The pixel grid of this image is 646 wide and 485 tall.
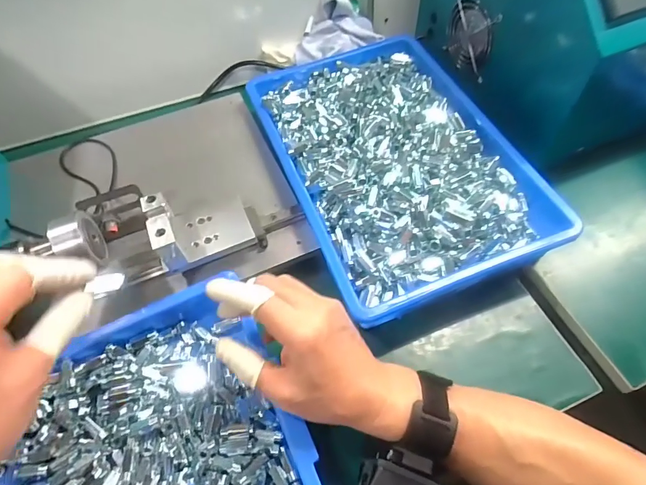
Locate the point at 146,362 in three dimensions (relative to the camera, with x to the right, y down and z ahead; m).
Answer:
(-0.165, 0.112, 0.381)

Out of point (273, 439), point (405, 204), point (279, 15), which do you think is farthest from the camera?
point (279, 15)

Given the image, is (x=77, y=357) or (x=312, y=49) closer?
(x=77, y=357)

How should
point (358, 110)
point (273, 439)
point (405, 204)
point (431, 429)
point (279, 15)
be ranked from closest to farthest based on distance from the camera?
1. point (431, 429)
2. point (273, 439)
3. point (405, 204)
4. point (358, 110)
5. point (279, 15)

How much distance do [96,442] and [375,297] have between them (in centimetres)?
27.7

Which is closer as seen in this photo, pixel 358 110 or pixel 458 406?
pixel 458 406

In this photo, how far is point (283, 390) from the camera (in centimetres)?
28.9

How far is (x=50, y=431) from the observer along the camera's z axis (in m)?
0.35

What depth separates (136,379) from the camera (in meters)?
0.37

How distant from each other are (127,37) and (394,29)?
0.38 metres

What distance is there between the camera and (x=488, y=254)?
1.314ft

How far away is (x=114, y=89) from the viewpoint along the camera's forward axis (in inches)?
22.64

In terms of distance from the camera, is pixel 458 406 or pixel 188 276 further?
pixel 188 276

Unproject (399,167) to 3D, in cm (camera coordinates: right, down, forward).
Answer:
(8.5, -8.2, 44.0)

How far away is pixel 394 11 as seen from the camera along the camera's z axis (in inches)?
23.61

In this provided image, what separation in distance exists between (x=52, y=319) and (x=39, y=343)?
0.02 meters

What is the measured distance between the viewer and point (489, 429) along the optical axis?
0.29 meters

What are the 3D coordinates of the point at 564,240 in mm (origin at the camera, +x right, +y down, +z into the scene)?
(228, -2, 373)

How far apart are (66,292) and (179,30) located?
1.452 feet

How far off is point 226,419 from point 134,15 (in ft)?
1.69

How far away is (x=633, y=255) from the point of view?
0.44 meters

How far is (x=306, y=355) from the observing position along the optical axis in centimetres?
27.9

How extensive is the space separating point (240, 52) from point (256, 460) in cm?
52.0
